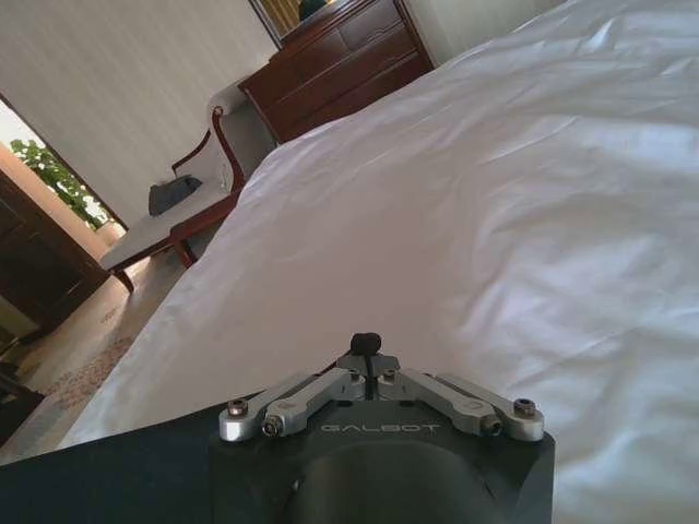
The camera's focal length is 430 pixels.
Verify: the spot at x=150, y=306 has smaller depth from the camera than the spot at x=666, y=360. no
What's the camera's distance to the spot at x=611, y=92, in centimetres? 56.8 centimetres
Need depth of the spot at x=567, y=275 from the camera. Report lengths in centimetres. 37.1 centimetres
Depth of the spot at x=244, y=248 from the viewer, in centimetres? 87.0 centimetres
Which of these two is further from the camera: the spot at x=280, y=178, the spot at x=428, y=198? the spot at x=280, y=178
